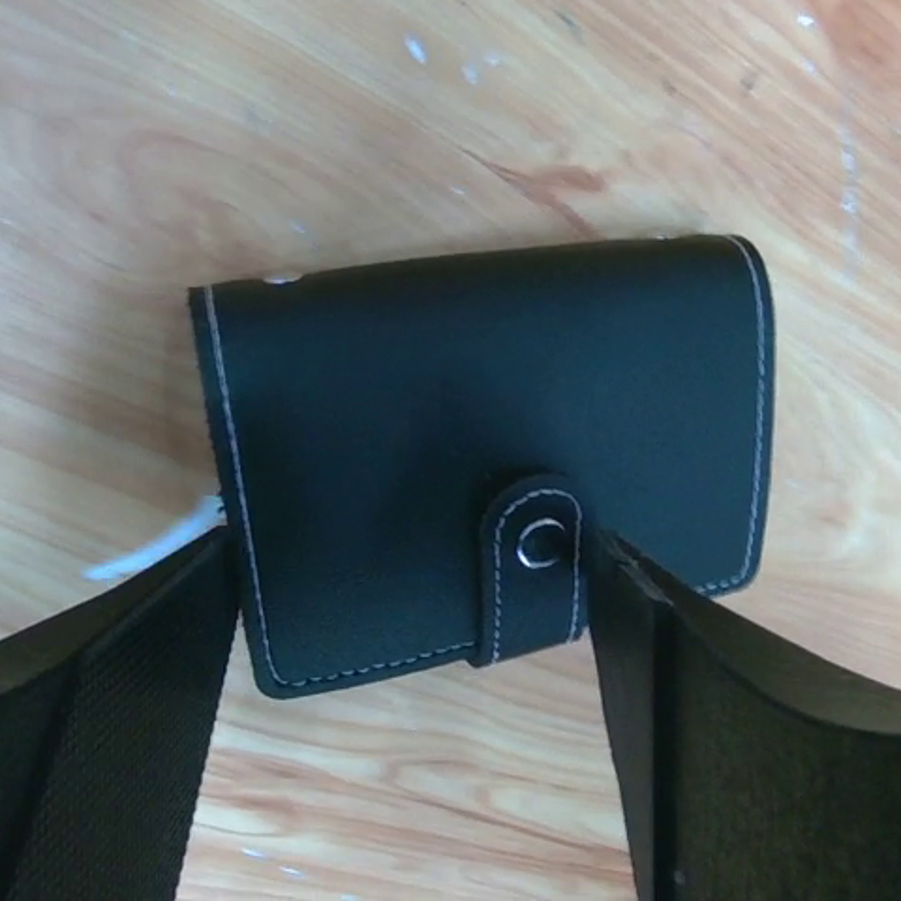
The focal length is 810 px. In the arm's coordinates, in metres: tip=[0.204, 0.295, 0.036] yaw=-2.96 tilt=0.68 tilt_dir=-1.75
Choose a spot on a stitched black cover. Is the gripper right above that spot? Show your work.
Stitched black cover: at (417, 380)
Going straight down, the gripper lands at: (414, 551)
Gap right in the picture ≈ 0.000 m
Gap up in the picture ≈ 0.033 m
Picture right, in the arm's axes = (cos(yaw), sin(yaw)) = (cos(-2.96), sin(-2.96)) = (-0.984, -0.181)
Picture up, in the arm's axes = (-sin(yaw), cos(yaw)) = (0.181, -0.984)
Move = gap right × picture right + gap up × picture up = 0.000 × (-0.984, -0.181) + 0.033 × (0.181, -0.984) = (0.006, -0.032) m
Target = tip + move = (0.204, 0.295) + (0.006, -0.032) = (0.210, 0.263) m
Length of the move = √(0.006² + (-0.032)²) = 0.033 m
Lined up (within 0.02 m)? 0.033 ≥ 0.02, so no
